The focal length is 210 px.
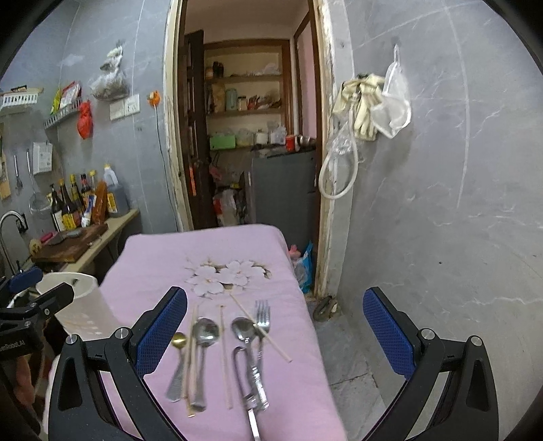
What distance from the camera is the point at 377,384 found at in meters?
0.708

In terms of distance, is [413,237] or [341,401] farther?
[341,401]

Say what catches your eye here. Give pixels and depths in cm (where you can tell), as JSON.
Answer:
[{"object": "grey tiled wall", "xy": [441, 204], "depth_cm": 42.2}, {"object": "basket", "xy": [81, 305]}]

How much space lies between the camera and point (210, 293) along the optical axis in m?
0.386

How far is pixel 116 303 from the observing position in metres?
0.335

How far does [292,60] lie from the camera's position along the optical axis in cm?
154.1

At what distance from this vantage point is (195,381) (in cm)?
21.6

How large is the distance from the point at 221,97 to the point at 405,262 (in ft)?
6.777

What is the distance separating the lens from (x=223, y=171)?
2025mm

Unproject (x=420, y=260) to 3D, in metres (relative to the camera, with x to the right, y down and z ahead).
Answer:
(0.457, 0.095, 0.526)

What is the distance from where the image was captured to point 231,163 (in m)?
2.026

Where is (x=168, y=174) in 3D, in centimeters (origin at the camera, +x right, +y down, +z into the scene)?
(-46.7, -24.8, 83.1)

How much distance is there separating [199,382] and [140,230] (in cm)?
91.9

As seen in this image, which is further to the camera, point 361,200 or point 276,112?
point 276,112

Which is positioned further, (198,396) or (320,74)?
(320,74)

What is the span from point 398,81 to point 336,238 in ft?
2.696

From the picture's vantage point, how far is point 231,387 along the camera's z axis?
21.4 centimetres

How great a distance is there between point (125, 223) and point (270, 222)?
908 millimetres
